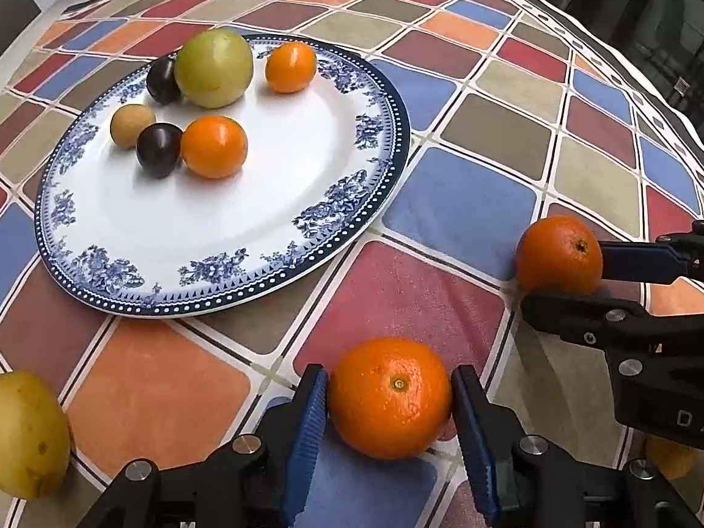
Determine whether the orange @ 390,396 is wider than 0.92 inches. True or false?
true

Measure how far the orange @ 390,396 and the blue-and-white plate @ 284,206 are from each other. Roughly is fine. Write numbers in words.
four inches

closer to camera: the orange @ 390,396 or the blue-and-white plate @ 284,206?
the orange

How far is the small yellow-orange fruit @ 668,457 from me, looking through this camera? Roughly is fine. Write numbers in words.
five inches

